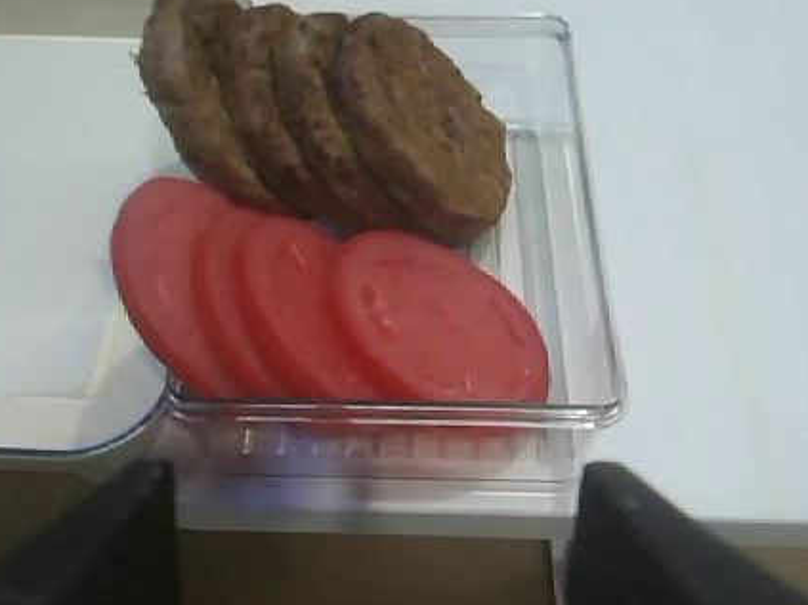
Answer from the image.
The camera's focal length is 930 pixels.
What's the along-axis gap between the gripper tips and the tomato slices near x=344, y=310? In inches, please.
Approximately 6.6 in.
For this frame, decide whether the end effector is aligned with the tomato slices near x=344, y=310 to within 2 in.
Yes.
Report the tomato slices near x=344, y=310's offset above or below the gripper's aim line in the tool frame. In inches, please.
1.2 in down.
